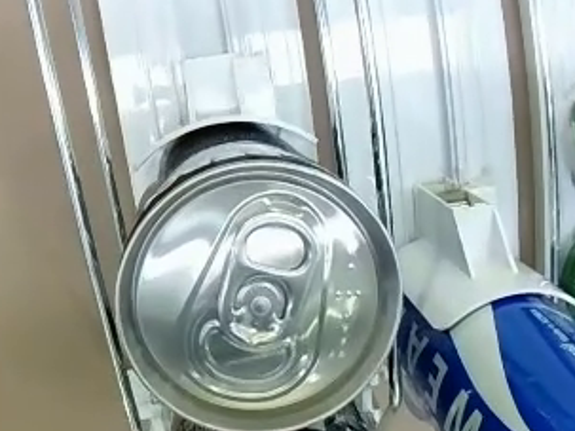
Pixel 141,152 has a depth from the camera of 23 cm.
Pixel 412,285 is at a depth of 21 cm.
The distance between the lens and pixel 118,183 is 23 cm.
